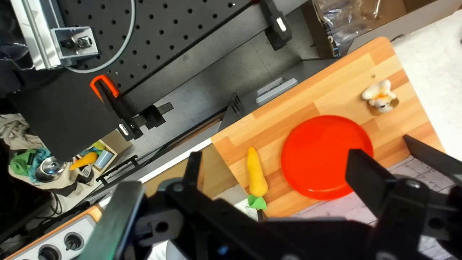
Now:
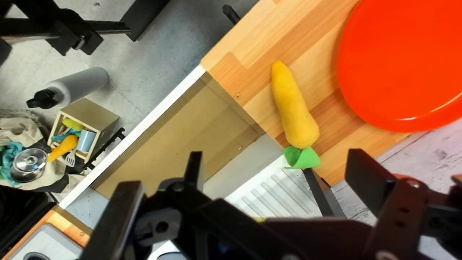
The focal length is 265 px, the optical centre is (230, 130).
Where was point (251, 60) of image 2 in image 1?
[237, 143]
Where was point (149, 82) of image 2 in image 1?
hidden
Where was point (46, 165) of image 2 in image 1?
[63, 171]
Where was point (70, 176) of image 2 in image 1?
[78, 184]
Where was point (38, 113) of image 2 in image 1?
hidden
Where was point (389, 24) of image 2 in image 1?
[309, 141]
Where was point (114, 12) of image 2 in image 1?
hidden
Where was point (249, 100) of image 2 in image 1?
[233, 163]
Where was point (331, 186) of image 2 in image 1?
hidden
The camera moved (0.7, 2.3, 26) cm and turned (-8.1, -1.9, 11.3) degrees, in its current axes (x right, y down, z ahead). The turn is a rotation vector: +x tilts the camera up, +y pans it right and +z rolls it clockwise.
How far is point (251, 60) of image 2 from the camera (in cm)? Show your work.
In image 1: (237, 143)
Lens distortion: small
Corrected for the turn = (237, 143) rotated by (8.1, 1.9, -11.3) degrees = (245, 103)
Disparity in y = 103 - 60 = 43 px
Pixels from centre = 103 - 130 = -27 px
Depth = (focal length × move down - pixels from centre × move ahead) / disparity = (265 × 2.3 - (-27) × 26) / 43 = (609.5 - (-702)) / 43 = 1311.5 / 43 = 30.5 cm
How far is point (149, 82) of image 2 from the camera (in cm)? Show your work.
In image 1: hidden, so can't triangulate
Depth ≈ 95.3 cm
